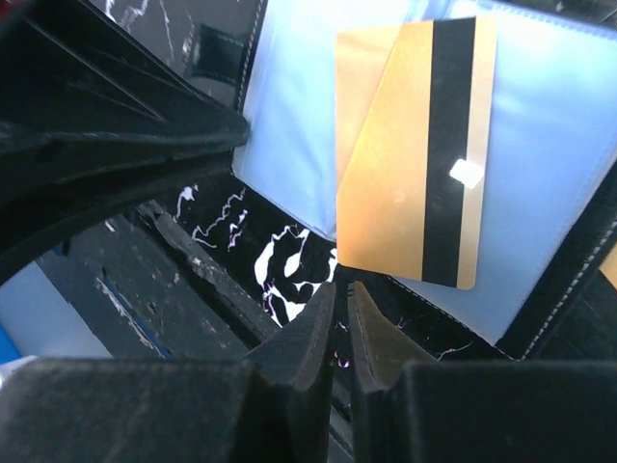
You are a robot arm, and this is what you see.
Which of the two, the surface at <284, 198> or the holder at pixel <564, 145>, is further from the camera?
the surface at <284, 198>
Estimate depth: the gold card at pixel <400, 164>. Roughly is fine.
The depth is 14 cm.
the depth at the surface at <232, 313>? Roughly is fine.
It's about 25 cm away.
